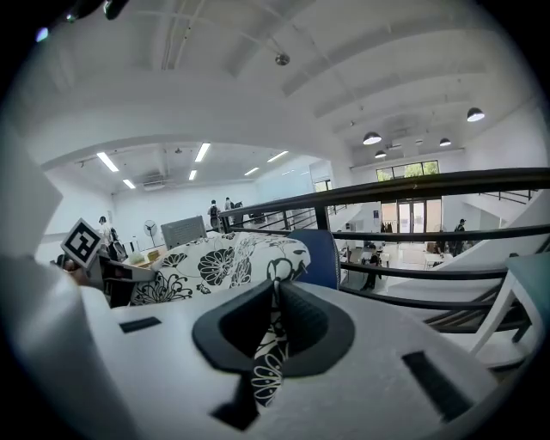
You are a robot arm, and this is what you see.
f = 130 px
Note to self: check how much farther point (155, 224) is from the camera than point (207, 248). Tell me briefly. Around 4.66 metres deeper.
Point (179, 229) or point (358, 113), which one's closer? Tell me briefly. Should be point (179, 229).
Estimate the camera's range to point (196, 258). Tell me briefly. Estimated at 0.27 metres.
Could you tell me how far apart point (358, 113) and point (259, 138) really are? Tell me briefly. The distance is about 3.44 metres.
What's the as-the-crow-flies distance from point (155, 224) to point (207, 248)? Tell me briefly. Somewhere around 7.30 metres.
How far is point (179, 229) to point (196, 258)? Tell me briefly. Just about 1.12 metres.
